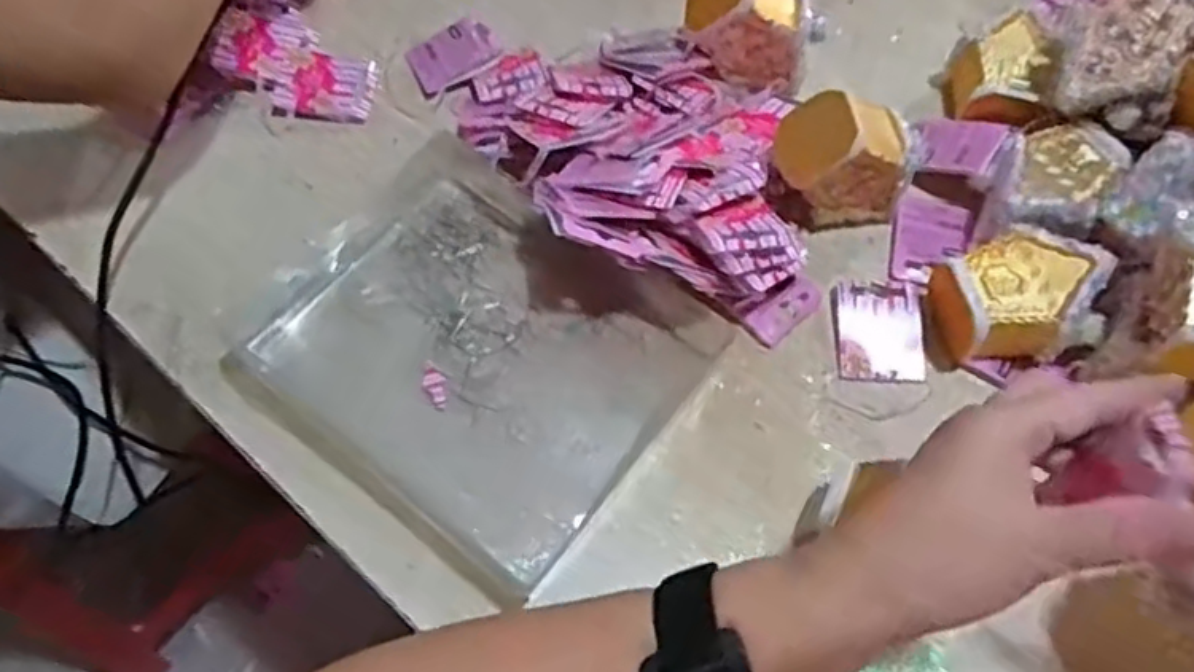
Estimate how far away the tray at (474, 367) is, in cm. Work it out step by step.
Opposite edges: (334, 250), (618, 485)
True size ~ 20.2 cm
Apparent size = sqrt((618 - 334)**2 + (485 - 250)**2) = 369 px
Focal length ~ 900 px
Depth = focal length * true size / apparent size = 900 * 20.2 / 369 = 49.3 cm
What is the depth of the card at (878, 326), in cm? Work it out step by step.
Opposite edges: (878, 282), (878, 383)
True size ~ 5.6 cm
Apparent size = 383 - 282 = 101 px
Depth = focal length * true size / apparent size = 900 * 5.6 / 101 = 49.9 cm
